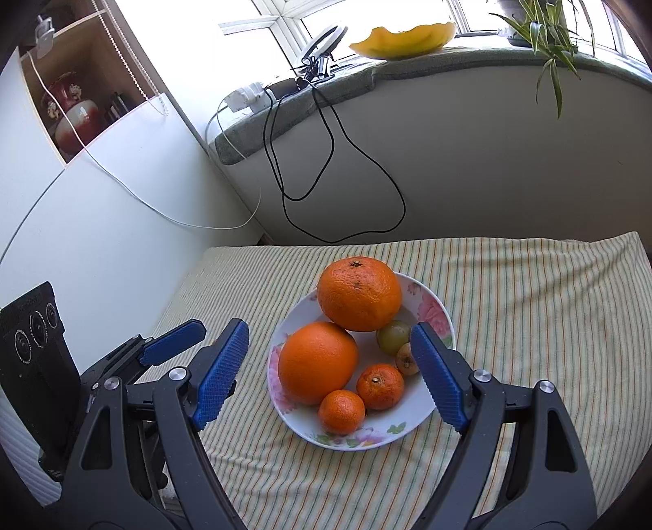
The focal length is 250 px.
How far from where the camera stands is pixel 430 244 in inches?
11.28

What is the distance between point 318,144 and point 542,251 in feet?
1.33

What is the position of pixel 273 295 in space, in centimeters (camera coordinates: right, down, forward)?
(-7.7, 5.3, 34.8)

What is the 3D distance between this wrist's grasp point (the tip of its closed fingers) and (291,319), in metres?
0.14

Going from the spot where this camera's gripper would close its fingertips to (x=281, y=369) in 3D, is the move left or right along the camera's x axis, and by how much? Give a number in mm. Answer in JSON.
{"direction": "left", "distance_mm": 40}

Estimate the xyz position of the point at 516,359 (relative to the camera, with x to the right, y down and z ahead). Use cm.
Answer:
(16.4, 8.8, 15.9)

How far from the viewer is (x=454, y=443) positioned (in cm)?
13.9

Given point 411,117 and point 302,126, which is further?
point 302,126

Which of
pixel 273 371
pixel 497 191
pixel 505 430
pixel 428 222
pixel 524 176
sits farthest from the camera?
pixel 428 222

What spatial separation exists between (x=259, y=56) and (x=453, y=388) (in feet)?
3.72

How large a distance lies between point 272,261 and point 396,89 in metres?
0.34

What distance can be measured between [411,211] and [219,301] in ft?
1.33

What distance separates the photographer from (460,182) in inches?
15.48

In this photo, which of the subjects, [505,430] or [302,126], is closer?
[505,430]

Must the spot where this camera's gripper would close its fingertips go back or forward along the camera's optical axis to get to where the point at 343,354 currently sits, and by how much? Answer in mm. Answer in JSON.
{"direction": "forward", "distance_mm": 59}

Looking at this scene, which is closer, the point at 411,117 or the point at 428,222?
the point at 411,117

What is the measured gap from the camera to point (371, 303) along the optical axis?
187mm

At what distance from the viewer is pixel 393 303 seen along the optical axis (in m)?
0.20

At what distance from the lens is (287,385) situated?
189 mm

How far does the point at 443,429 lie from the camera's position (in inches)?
5.98

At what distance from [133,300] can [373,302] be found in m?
0.51

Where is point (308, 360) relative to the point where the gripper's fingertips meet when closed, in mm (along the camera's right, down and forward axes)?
(-16, 42, 53)

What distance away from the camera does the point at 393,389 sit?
16.9 cm

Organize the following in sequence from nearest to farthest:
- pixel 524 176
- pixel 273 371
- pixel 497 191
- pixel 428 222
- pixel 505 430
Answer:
pixel 505 430, pixel 273 371, pixel 524 176, pixel 497 191, pixel 428 222

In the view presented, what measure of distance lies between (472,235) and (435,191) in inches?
5.46

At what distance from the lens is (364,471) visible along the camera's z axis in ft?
0.49

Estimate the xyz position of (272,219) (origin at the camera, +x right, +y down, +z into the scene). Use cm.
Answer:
(-15.3, -10.5, 67.4)
